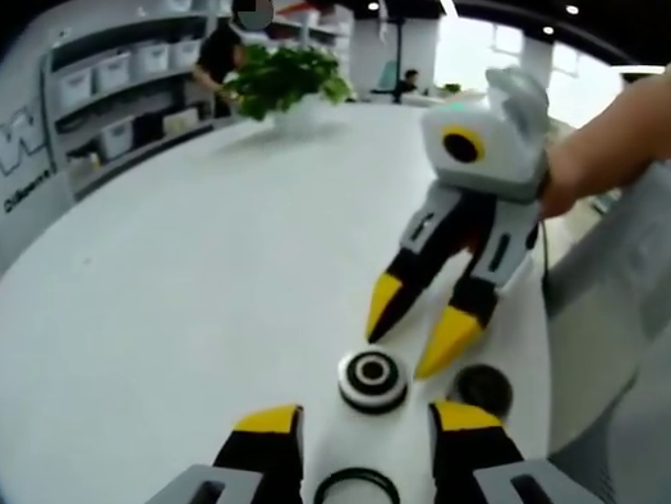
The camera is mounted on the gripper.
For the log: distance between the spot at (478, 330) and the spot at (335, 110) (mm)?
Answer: 1342 mm
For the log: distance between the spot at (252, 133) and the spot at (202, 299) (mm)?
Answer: 797 mm
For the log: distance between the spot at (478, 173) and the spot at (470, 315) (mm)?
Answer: 86 mm
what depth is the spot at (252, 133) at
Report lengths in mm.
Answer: 858 mm
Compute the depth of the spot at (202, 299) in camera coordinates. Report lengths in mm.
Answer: 226 mm
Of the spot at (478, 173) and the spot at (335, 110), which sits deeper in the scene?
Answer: The spot at (335, 110)
